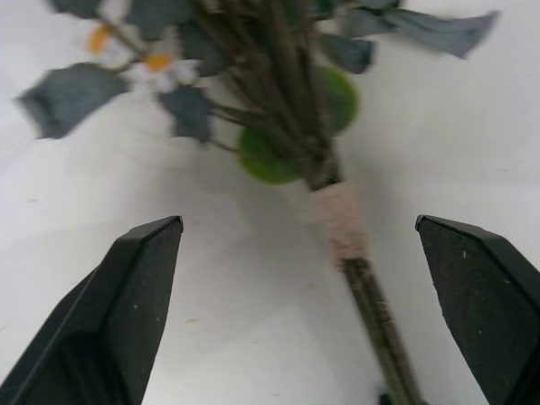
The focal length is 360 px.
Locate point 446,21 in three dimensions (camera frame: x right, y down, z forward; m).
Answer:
(0.066, -0.068, 0.132)

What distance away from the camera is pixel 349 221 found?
109 mm

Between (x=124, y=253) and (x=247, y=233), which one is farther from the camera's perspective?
(x=247, y=233)

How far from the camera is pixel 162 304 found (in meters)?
0.084

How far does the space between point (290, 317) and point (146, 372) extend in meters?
0.074

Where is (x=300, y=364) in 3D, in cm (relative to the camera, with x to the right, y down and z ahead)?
(1.2, 6.3, 13.8)

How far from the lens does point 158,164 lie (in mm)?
144

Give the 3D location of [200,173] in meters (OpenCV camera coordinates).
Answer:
(-0.028, -0.012, 0.143)

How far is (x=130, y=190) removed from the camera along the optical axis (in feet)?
0.473

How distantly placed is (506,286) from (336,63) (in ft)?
0.330

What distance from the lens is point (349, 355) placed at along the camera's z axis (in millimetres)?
136

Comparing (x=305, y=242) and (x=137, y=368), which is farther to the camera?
(x=305, y=242)

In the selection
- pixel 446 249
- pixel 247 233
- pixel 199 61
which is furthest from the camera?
pixel 247 233

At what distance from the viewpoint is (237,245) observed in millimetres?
141

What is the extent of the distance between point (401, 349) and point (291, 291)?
44 millimetres

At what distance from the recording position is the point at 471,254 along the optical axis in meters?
0.079

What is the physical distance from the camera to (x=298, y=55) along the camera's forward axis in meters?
0.110

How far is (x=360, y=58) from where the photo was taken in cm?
13.7

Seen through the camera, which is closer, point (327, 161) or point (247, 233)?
point (327, 161)

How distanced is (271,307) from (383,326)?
1.75 inches

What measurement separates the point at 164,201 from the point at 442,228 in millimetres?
102

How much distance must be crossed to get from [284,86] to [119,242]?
68 mm

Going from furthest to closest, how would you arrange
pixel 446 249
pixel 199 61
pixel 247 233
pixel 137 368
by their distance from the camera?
1. pixel 247 233
2. pixel 199 61
3. pixel 446 249
4. pixel 137 368
